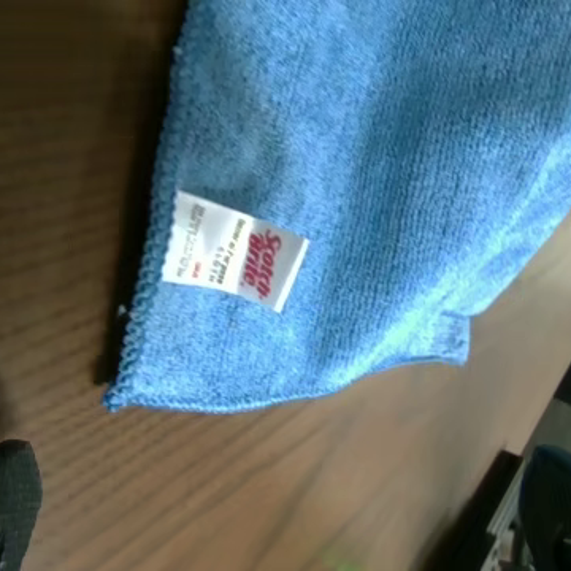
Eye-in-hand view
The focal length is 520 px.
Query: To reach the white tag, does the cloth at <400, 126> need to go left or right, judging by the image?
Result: Left
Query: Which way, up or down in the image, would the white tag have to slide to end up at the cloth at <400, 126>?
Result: Up
